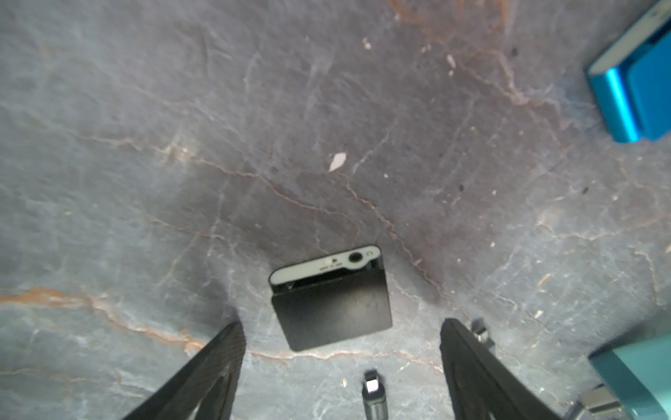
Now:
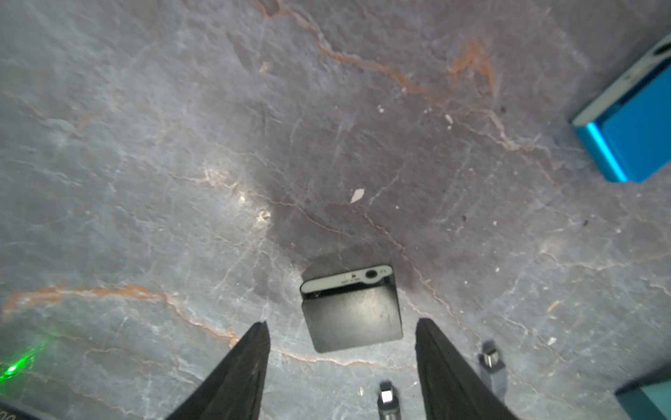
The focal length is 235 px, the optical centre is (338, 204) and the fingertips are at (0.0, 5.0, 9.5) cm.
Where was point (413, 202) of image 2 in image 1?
[404, 169]
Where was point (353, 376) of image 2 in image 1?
[335, 369]
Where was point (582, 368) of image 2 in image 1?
[563, 337]
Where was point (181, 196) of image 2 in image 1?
[91, 165]
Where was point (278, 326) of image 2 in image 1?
[245, 324]
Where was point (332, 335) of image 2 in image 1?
[311, 330]
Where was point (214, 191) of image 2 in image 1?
[141, 157]
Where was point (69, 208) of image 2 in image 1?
out of view
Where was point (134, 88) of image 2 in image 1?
out of view
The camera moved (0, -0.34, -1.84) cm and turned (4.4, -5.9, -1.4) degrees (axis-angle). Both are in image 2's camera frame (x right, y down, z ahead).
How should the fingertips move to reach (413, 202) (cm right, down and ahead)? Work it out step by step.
Same point in image 1: (404, 169)
Lens distortion: small
Corrected for the turn = (404, 169) rotated by (-4.4, 5.9, 1.4) degrees = (431, 188)
Disparity in x = 431 - 413 = 18 px
Pixels from centre = 431 - 338 = 93 px
Depth = (focal length × move right - pixels from centre × move ahead) / disparity = (235 × 0 - 93 × (-1.84)) / 18 = (0 - (-171.12)) / 18 = 171.12 / 18 = 9.5 cm
Right of the camera = (x - centre x) × depth / focal length = (413 - 338) × 9.5 / 235 = 3.0 cm
Down from the camera = (y - centre y) × depth / focal length = (202 - 204) × 9.5 / 235 = -0.1 cm
Offset = (right, down, depth) - fingertips = (3.0, -0.1, 9.5) - (0.0, 5.0, 9.5) = (3.0, -5.1, 0.0) cm
Would the fingertips close on that exact spot? no
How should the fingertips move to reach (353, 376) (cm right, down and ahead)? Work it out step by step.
Same point in image 1: (335, 369)
Lens distortion: small
Corrected for the turn = (335, 369) rotated by (-4.4, 5.9, 1.4) degrees = (355, 398)
Disparity in y = 398 - 376 = 22 px
Pixels from centre = 398 - 204 = 194 px
Depth = (focal length × move down - pixels from centre × move ahead) / disparity = (235 × (-0.34) - 194 × (-1.84)) / 22 = (-79.9 - (-356.96)) / 22 = 277.06 / 22 = 12.6 cm
Right of the camera ≈ 0.8 cm
Down from the camera ≈ 8.7 cm
Offset = (right, down, depth) - fingertips = (0.8, 8.7, 12.6) - (0.0, 5.0, 9.5) = (0.8, 3.7, 3.1) cm
Would the fingertips close on that exact spot? no
